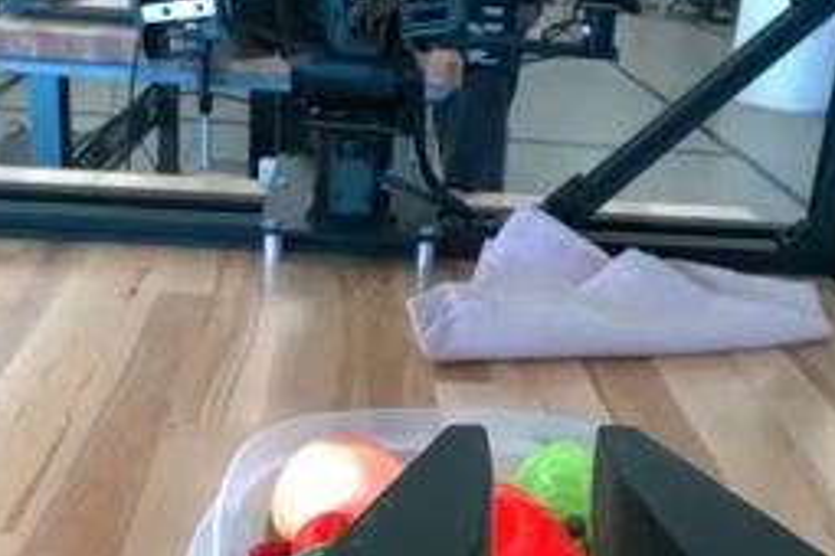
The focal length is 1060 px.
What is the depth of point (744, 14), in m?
4.286
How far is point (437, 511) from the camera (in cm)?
8.4
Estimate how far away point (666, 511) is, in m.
0.085
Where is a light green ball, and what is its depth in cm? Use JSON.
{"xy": [555, 479], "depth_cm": 38.1}
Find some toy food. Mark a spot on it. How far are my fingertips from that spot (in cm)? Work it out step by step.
Where the fingertips would meet: at (562, 482), depth: about 11.0 cm
Toy food: at (342, 469), depth: about 37.1 cm
Ahead = object depth - fingertip depth = 37.1 - 11.0 = 26.1 cm
Right of the fingertips: about -5.3 cm
Down from the fingertips: about 4.1 cm
Straight-line distance = sqrt(ahead^2 + right^2 + down^2) = sqrt(26.1^2 + (-5.3)^2 + 4.1^2) = 26.9 cm
